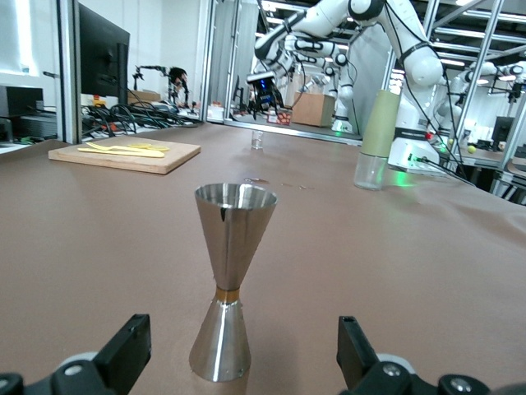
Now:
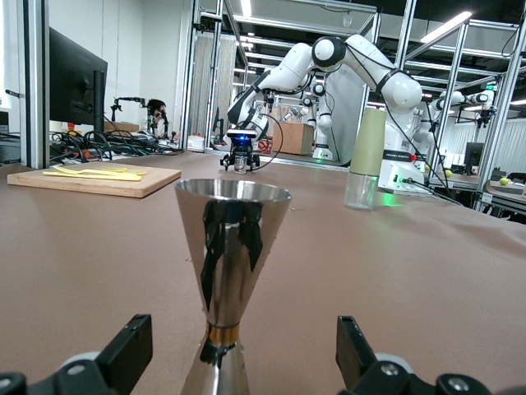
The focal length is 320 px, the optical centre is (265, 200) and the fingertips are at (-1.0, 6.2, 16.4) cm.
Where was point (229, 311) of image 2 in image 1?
[232, 279]
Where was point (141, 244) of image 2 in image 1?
[166, 219]
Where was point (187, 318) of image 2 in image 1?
[204, 282]
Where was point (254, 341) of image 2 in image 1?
[254, 303]
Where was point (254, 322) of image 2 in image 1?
[255, 289]
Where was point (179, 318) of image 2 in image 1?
[198, 281]
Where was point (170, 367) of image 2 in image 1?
[190, 317]
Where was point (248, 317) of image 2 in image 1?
[249, 284]
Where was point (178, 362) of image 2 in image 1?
[196, 314]
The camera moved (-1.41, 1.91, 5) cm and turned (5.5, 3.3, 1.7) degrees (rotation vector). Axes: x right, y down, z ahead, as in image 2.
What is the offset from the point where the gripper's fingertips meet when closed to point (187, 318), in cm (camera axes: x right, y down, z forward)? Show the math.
Same point in image 1: (204, 282)
Lens distortion: small
Corrected for the turn = (204, 282) rotated by (-5.5, -3.3, -1.7) degrees = (186, 319)
Shift in x = 186 - 187 = -1 px, too small to triangulate
Estimated depth ≈ 23.3 cm
Right of the camera = (x - centre x) · depth / focal length = (187 - 265) · 23.3 / 320 = -5.7 cm
Down from the camera = (y - centre y) · depth / focal length = (318 - 200) · 23.3 / 320 = 8.6 cm
Offset = (right, down, depth) - fingertips = (-5.7, 8.6, 23.3) - (-1.0, 6.2, 16.4) = (-4.7, 2.4, 6.9) cm
Between the fingers? no
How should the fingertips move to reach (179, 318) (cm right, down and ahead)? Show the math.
Same point in image 1: (198, 281)
Lens distortion: small
Corrected for the turn = (198, 281) rotated by (-5.5, -3.3, -1.7) degrees = (179, 318)
Shift in x = 179 - 179 = 0 px, too small to triangulate
Estimated depth ≈ 23.0 cm
Right of the camera = (x - centre x) · depth / focal length = (179 - 265) · 23.0 / 320 = -6.2 cm
Down from the camera = (y - centre y) · depth / focal length = (318 - 200) · 23.0 / 320 = 8.5 cm
Offset = (right, down, depth) - fingertips = (-6.2, 8.5, 23.0) - (-1.0, 6.2, 16.4) = (-5.2, 2.3, 6.6) cm
Between the fingers? no
